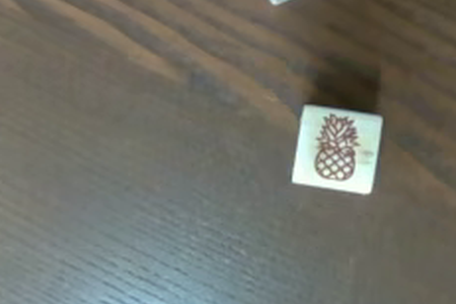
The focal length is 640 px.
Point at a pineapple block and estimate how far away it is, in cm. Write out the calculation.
Location: (340, 133)
Edge pixels: (299, 143), (377, 155)
Size in the image = √((377 - 299)² + (155 - 143)²) = 79 px
Physical size ≈ 2.9 cm
Depth = focal length × physical size / size in the image = 640 × 2.9 / 79 = 23.5 cm
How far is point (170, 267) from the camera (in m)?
0.271
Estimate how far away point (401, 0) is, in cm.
27.0
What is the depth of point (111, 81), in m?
0.273
